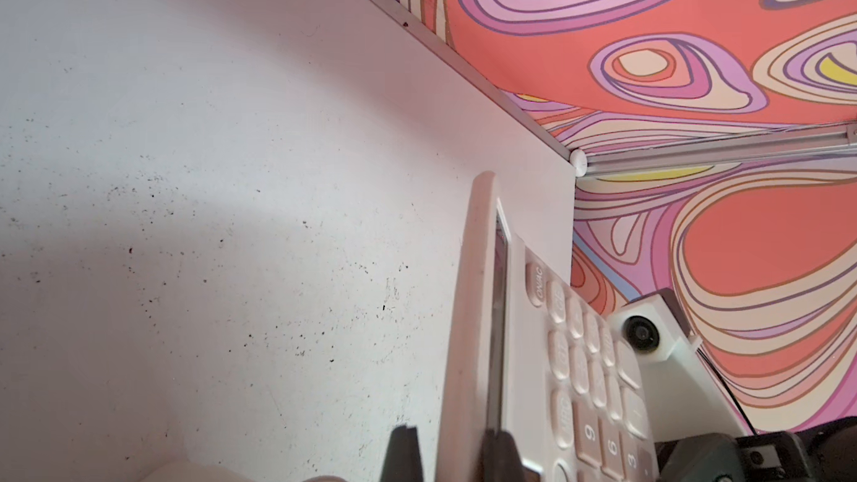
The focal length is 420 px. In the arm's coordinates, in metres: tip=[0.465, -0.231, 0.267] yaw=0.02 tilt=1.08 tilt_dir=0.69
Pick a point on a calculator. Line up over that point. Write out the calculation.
Calculator: pixel (543, 372)
Spot straight below the gripper: (122, 347)
Error right in the picture: about 0.049 m
Error up in the picture: about 0.007 m (measured parallel to the ground, though from here the point appears below the landing spot)
Picture right, in the arm's axes = (cos(yaw), sin(yaw)) = (cos(0.02), sin(0.02)) = (1.000, 0.020)
Picture up, in the arm's axes = (-sin(yaw), cos(yaw)) = (-0.020, 1.000)
Move = error right * picture right + error up * picture up = 0.049 * (1.000, 0.020) + 0.007 * (-0.020, 1.000) = (0.049, 0.008) m
Goal = tip + move = (0.465, -0.231) + (0.049, 0.008) = (0.514, -0.223) m
Length of the move = sqrt(0.049^2 + 0.008^2) = 0.050 m
Lined up to begin with (within 0.02 m)? 0.050 >= 0.02, so no
